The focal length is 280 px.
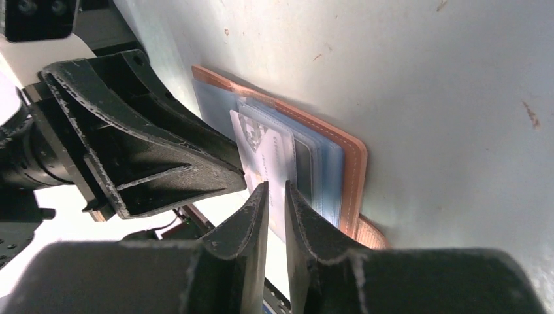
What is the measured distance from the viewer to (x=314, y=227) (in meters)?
0.088

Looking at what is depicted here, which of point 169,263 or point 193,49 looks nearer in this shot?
point 169,263

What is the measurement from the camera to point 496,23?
6.2 cm

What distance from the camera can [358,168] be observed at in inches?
4.46

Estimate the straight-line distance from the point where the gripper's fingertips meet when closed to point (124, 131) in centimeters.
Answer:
9.3

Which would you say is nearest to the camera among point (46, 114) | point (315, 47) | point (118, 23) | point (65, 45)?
point (315, 47)

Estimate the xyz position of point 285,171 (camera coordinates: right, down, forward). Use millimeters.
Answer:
(3, 8, 148)

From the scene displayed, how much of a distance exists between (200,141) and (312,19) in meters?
0.118

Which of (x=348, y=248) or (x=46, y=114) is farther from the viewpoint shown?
(x=46, y=114)

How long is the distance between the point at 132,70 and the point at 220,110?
0.064m

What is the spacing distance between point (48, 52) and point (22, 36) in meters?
0.013

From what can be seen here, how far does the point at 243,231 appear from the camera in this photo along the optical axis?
83mm

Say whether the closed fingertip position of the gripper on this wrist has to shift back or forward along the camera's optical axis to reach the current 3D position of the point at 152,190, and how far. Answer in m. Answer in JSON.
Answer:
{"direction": "forward", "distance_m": 0.039}

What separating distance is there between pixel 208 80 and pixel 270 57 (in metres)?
0.081

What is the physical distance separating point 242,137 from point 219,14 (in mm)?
71

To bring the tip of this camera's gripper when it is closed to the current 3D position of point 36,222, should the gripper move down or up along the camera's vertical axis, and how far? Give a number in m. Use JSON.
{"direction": "down", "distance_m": 0.036}

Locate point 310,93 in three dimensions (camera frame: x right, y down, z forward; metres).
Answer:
(0.014, -0.028, 0.123)

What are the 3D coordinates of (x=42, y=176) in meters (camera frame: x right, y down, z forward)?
(-0.171, 0.014, 0.201)

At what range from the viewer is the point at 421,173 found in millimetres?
94

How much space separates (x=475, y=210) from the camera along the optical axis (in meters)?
0.084

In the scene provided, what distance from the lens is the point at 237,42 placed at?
155 millimetres

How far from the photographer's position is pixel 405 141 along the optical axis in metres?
0.094

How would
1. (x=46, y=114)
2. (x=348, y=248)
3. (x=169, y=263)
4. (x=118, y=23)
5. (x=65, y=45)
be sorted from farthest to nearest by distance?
(x=118, y=23) → (x=65, y=45) → (x=46, y=114) → (x=348, y=248) → (x=169, y=263)

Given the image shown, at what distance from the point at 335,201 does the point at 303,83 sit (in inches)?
2.16

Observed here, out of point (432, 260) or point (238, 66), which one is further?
point (238, 66)

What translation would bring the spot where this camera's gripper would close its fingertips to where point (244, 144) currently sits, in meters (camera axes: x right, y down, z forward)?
(-0.020, -0.025, 0.024)

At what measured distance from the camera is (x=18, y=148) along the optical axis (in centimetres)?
19.5
